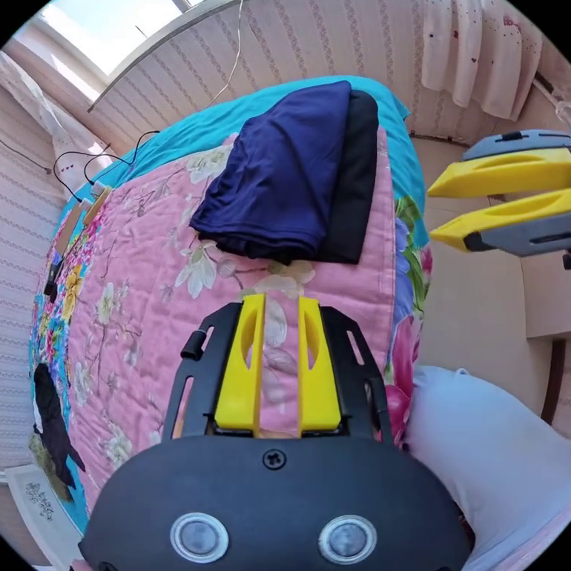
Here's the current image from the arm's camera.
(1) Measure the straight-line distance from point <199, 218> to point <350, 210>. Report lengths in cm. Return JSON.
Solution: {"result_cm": 26.9}
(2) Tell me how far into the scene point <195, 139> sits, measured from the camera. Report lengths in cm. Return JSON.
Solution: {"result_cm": 50.0}
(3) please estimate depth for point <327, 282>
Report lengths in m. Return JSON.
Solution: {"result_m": 0.276}
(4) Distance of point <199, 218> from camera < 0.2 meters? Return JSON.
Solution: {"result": false}
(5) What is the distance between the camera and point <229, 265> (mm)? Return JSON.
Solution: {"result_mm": 333}
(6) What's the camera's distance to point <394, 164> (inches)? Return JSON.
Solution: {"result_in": 12.1}
